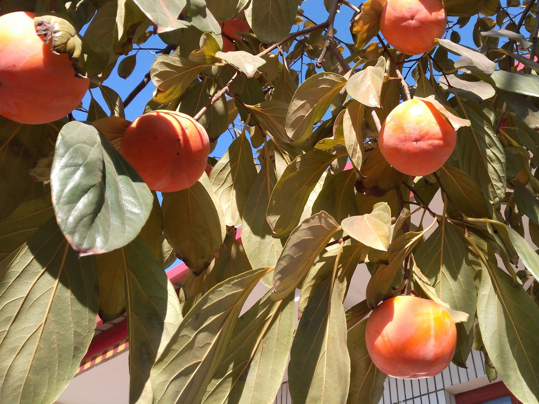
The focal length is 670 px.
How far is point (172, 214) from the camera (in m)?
0.572
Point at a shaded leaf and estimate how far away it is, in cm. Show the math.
Location: (194, 224)
Edge pixels: (191, 186), (197, 273)
Size in the image = sqrt((197 - 191)^2 + (273 - 186)^2) = 87 px
Physical size ≈ 7.5 cm
Depth = focal length * physical size / size in the image = 670 * 7.5 / 87 = 57.8 cm
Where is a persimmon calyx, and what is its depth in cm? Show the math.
Location: (62, 40)
Edge pixels: (42, 16), (86, 76)
Size in the image = sqrt((86 - 42)^2 + (76 - 16)^2) = 74 px
Physical size ≈ 4.8 cm
Depth = focal length * physical size / size in the image = 670 * 4.8 / 74 = 43.5 cm
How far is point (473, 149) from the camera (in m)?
0.618
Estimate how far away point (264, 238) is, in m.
0.614
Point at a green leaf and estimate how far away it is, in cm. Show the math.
Location: (95, 192)
Edge pixels: (70, 122), (116, 247)
Size in the image = sqrt((116 - 70)^2 + (247 - 122)^2) = 133 px
Physical size ≈ 8.0 cm
Depth = focal length * physical size / size in the image = 670 * 8.0 / 133 = 40.3 cm
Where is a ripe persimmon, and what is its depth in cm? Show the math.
Location: (410, 337)
Edge pixels: (366, 328), (455, 347)
Size in the image = sqrt((455 - 366)^2 + (347 - 328)^2) = 91 px
Physical size ≈ 6.9 cm
Depth = focal length * physical size / size in the image = 670 * 6.9 / 91 = 50.8 cm
